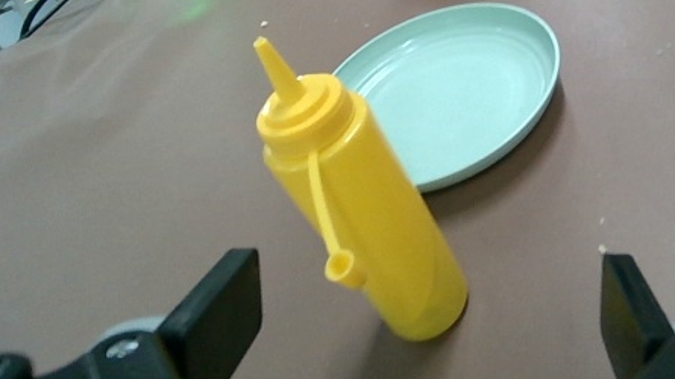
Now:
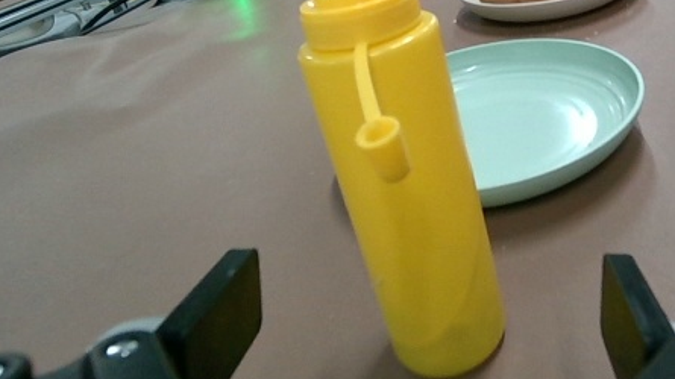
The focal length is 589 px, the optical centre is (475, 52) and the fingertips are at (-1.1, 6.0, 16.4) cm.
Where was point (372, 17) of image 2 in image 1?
[316, 130]
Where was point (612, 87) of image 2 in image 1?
[535, 47]
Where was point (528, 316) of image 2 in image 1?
[486, 276]
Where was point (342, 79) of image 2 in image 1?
[301, 183]
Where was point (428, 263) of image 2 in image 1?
[399, 273]
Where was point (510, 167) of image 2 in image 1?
[456, 147]
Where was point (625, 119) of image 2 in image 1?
[547, 85]
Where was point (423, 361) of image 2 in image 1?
[411, 332]
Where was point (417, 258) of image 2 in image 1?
[390, 272]
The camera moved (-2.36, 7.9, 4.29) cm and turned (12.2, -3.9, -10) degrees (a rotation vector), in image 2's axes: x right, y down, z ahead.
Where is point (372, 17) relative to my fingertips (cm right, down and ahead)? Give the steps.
In image 1: (316, 130)
Lens distortion: small
With the camera's turn undone = (316, 130) rotated by (-12.2, 3.9, 10) degrees = (329, 233)
Shift in y = 233 - 17 = 216 px
Pixels from centre = 233 - 52 = 181 px
Depth = (focal length * move down - pixels from centre * move ahead) / shift = (589 * 7.9 - 181 * 4.29) / 216 = (4653.1 - 776.49) / 216 = 3876.61 / 216 = 17.9 cm
Right of the camera = (x - centre x) * depth / focal length = (372 - 475) * 17.9 / 589 = -3.1 cm
Down from the camera = (y - centre y) * depth / focal length = (17 - 52) * 17.9 / 589 = -1.1 cm
From the fingertips = (right, down, depth) - fingertips = (-3.1, -1.1, 17.9) - (-1.1, 6.0, 16.4) = (-2.0, -7.1, 1.5) cm
Between the fingers? no
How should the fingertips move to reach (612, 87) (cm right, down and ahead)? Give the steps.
In image 1: (535, 47)
Lens distortion: small
With the camera's turn undone = (535, 47) rotated by (-12.2, 3.9, 10) degrees = (566, 189)
Shift in y = 189 - 87 = 102 px
Pixels from centre = 189 - 52 = 137 px
Depth = (focal length * move down - pixels from centre * move ahead) / shift = (589 * 7.9 - 137 * 4.29) / 102 = (4653.1 - 587.73) / 102 = 4065.37 / 102 = 39.9 cm
Right of the camera = (x - centre x) * depth / focal length = (612 - 475) * 39.9 / 589 = 9.3 cm
Down from the camera = (y - centre y) * depth / focal length = (87 - 52) * 39.9 / 589 = 2.4 cm
From the fingertips = (right, down, depth) - fingertips = (9.3, 2.4, 39.9) - (-1.1, 6.0, 16.4) = (10.4, -3.6, 23.5) cm
Between the fingers? no
